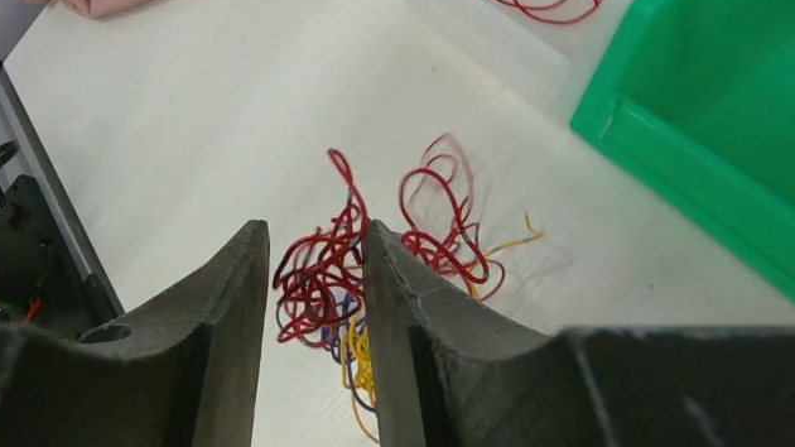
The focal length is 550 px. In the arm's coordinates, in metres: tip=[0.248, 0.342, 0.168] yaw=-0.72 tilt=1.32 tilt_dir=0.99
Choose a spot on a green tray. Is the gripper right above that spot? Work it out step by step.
Green tray: at (716, 109)
Going straight down, the gripper lands at: (467, 304)
Error right in the image: about 0.123 m
Error up in the image: about 0.076 m
Image right, in the arm's axes = (cos(yaw), sin(yaw)) = (cos(-0.72), sin(-0.72)) = (0.752, -0.659)
Image up, in the arm's axes = (-sin(yaw), cos(yaw)) = (0.659, 0.752)
Move = error right * image right + error up * image up = 0.123 * (0.752, -0.659) + 0.076 * (0.659, 0.752) = (0.143, -0.024) m
Goal = tip + move = (0.248, 0.342) + (0.143, -0.024) = (0.391, 0.318) m
Distance to move = sqrt(0.143^2 + (-0.024)^2) = 0.145 m
Lined up (within 0.02 m)? 0.145 >= 0.02, so no
